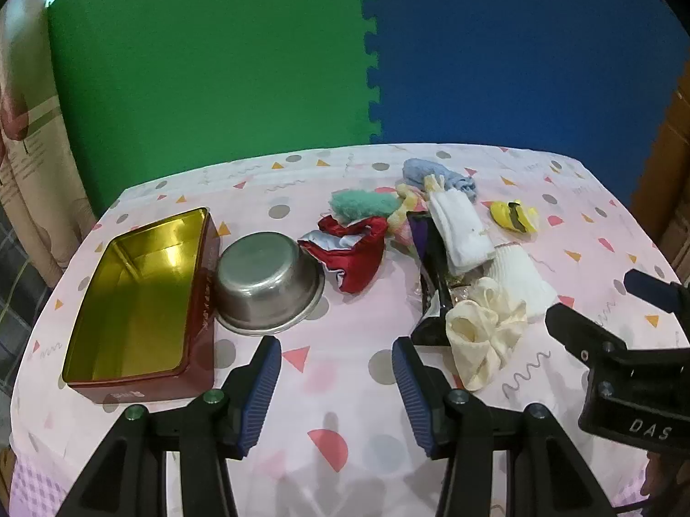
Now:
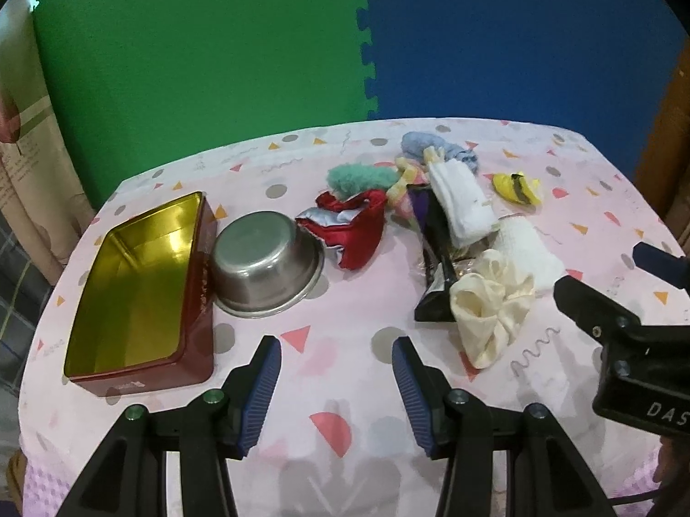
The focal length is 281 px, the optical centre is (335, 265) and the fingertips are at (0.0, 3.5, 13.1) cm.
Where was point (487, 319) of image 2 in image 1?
[480, 344]
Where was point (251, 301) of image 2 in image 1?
[252, 319]
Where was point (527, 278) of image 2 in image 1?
[520, 305]
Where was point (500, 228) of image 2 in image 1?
[496, 256]
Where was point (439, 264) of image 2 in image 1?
[435, 291]
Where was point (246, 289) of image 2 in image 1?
[248, 307]
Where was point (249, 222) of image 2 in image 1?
[253, 241]
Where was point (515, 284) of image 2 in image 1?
[508, 311]
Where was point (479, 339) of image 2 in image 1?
[472, 363]
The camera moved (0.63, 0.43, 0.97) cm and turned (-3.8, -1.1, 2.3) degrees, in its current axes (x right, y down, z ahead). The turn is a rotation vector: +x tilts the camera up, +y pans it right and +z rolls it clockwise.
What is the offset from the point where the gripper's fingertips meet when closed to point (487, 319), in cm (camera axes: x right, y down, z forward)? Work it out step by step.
Match in image 1: (480, 344)
Lens distortion: too large to triangulate
Estimated depth ≈ 17.0 cm
Right of the camera ≈ 10.4 cm
Down from the camera ≈ 3.7 cm
Offset = (right, down, depth) − fingertips = (10.4, 3.7, 17.0) − (0.0, 3.5, 13.1) = (10.4, 0.2, 3.9) cm
If I closed now, would that point be between the fingertips? no
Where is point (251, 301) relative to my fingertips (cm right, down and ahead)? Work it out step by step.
Match in image 1: (252, 319)
Lens distortion: small
With the camera's turn undone = (252, 319) rotated by (3.8, 1.1, -2.3) degrees = (261, 303)
Disparity in x = 261 − 251 = 10 px
Pixels from centre = 261 − 335 = -74 px
Depth = (focal length × move right − pixels from centre × move ahead) / disparity = (281 × 0.63 − (-74) × 0.97) / 10 = (177.03 − (-71.78)) / 10 = 248.81 / 10 = 24.9 cm
Right of the camera ≈ -7.7 cm
Down from the camera ≈ 3.3 cm
Offset = (right, down, depth) − fingertips = (-7.7, 3.3, 24.9) − (0.0, 3.5, 13.1) = (-7.7, -0.2, 11.8) cm
If I closed now, would that point be between the fingertips? no
